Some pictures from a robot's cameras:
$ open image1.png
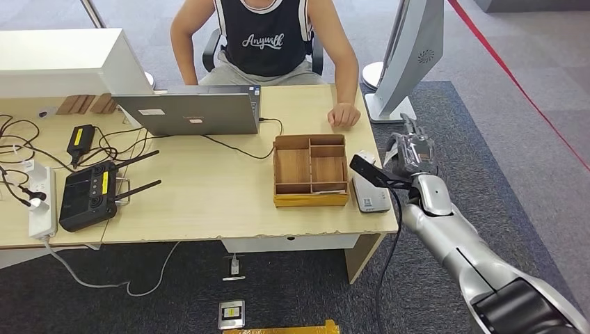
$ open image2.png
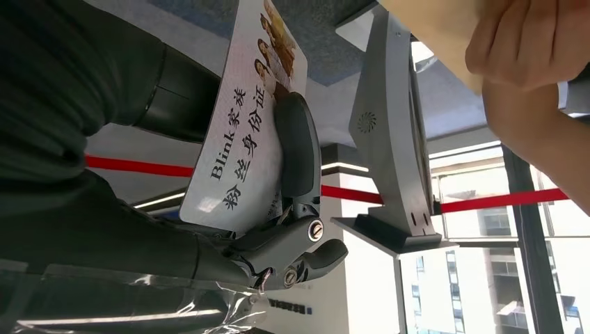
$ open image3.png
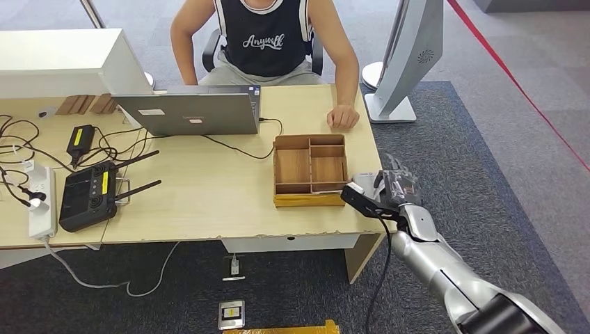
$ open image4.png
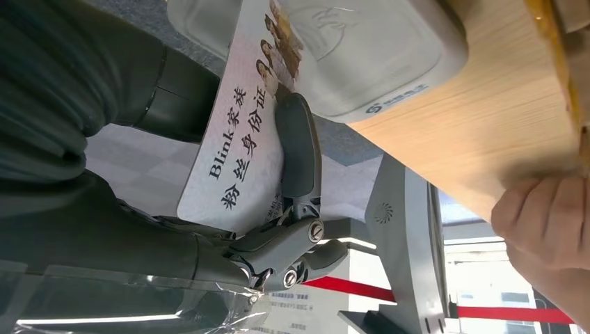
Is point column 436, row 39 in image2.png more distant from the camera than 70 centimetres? no
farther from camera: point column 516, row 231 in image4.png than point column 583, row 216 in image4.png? yes
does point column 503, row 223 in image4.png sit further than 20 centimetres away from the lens yes
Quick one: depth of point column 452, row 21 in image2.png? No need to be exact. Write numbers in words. thirty-one centimetres
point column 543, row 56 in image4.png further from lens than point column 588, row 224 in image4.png no
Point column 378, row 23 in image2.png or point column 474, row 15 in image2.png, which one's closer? point column 474, row 15 in image2.png
